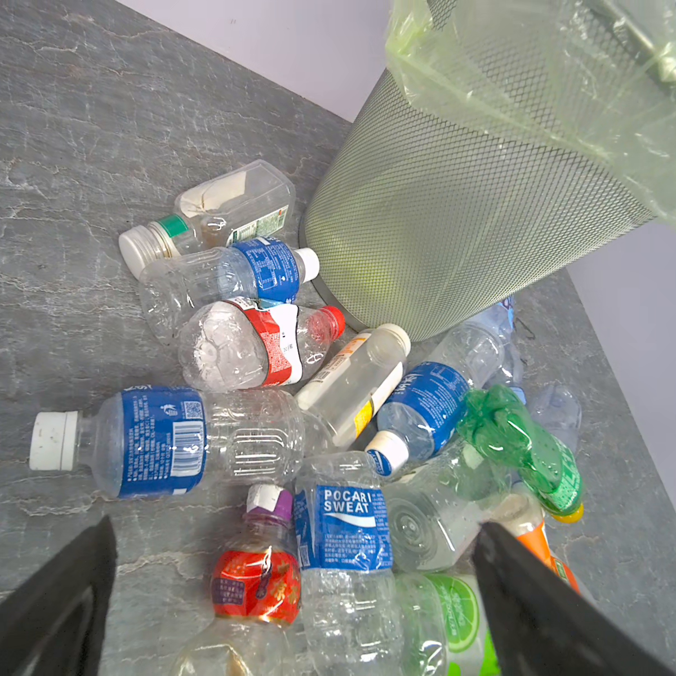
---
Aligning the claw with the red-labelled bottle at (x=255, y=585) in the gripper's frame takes 16 millimetres to the left and 138 millimetres down.
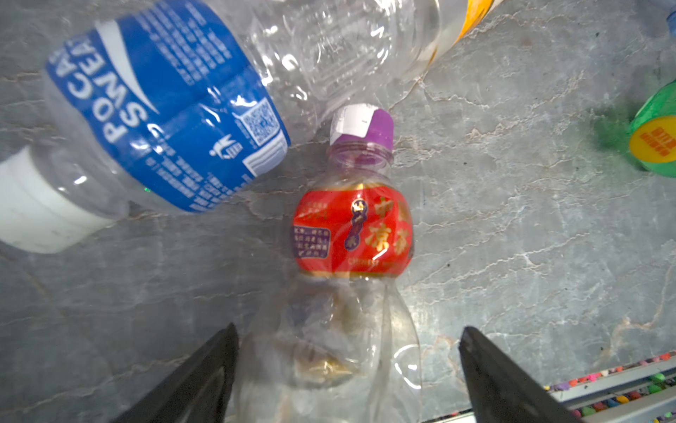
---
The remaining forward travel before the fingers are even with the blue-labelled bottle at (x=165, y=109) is 13 millimetres.
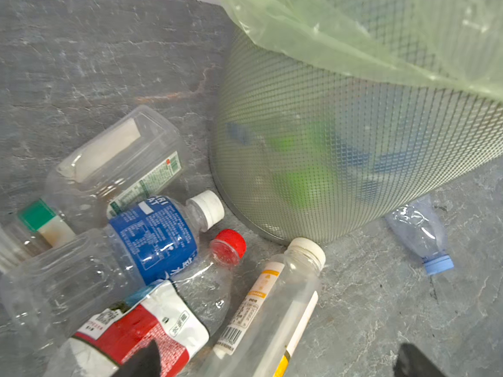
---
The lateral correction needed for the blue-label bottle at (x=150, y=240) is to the left.
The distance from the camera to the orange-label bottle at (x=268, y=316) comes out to 240 millimetres.
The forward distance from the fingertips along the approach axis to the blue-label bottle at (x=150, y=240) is 123 millimetres.
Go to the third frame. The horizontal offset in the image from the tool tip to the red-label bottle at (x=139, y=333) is 84 millimetres to the left.
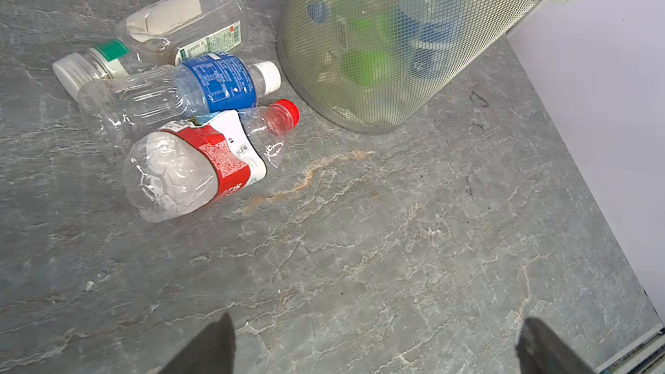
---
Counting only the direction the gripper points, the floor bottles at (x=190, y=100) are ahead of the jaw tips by 207 millimetres.
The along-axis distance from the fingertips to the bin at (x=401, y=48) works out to 272 millimetres.
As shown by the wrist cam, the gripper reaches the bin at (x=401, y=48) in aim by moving up.
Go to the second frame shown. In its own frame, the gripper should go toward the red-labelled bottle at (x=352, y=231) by 5 millimetres to the right and 40 millimetres up.
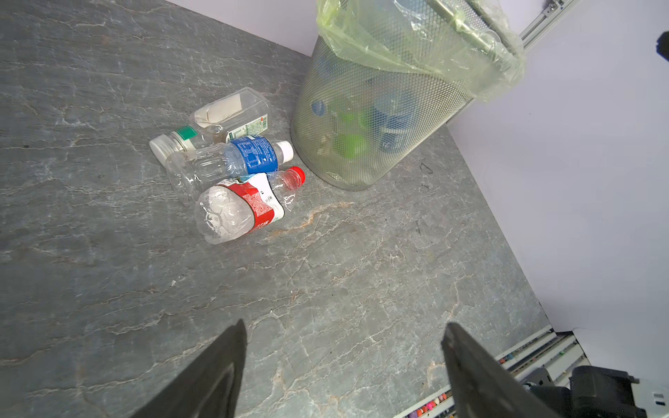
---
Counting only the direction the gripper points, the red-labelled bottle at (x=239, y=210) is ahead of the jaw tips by 161 millimetres.
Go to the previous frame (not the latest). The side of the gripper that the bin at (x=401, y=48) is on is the right.
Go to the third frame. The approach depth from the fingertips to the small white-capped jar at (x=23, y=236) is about 118 millimetres.
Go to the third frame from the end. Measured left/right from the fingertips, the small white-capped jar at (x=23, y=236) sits 178 millimetres to the left.
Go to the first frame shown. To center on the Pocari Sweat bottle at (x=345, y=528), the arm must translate right.
